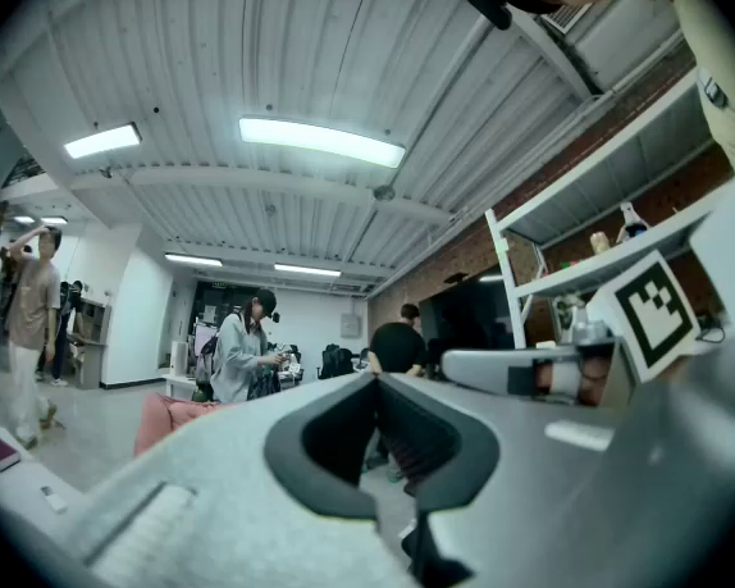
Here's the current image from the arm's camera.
How far does pixel 371,197 lie from the point of view of this shot? Reply in plain English. Answer: The camera sees pixel 371,197 at a depth of 2.0 m.
Please report the distance between the lens and pixel 305,309. Reply in plain English. Answer: The image puts pixel 305,309 at a depth of 4.6 m.
Which has the larger distance to the camera, pixel 208,227 or pixel 328,194? Reply in plain English. Answer: Depth comparison of pixel 208,227 and pixel 328,194: the farther is pixel 208,227.
